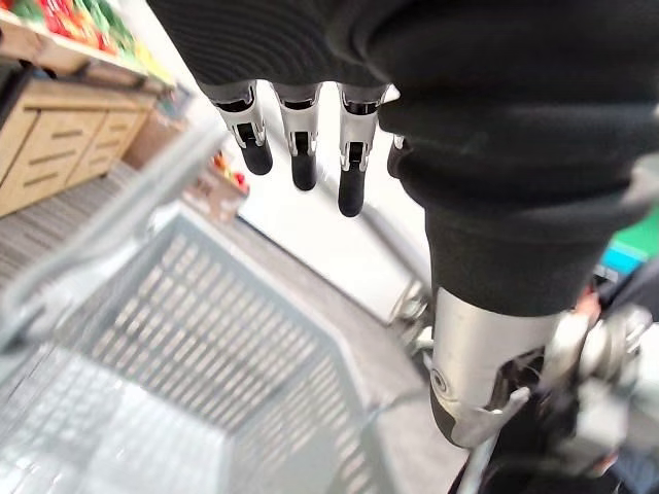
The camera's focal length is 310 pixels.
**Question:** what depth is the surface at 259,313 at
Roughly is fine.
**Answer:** 34 centimetres.

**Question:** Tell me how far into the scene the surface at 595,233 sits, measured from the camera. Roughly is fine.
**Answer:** 6 centimetres.

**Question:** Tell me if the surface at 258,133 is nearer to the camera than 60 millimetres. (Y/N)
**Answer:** N.

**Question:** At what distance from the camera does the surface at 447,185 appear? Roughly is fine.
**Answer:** 7 centimetres.

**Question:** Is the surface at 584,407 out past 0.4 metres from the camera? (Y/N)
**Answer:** N.

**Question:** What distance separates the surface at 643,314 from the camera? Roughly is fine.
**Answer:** 23 centimetres.

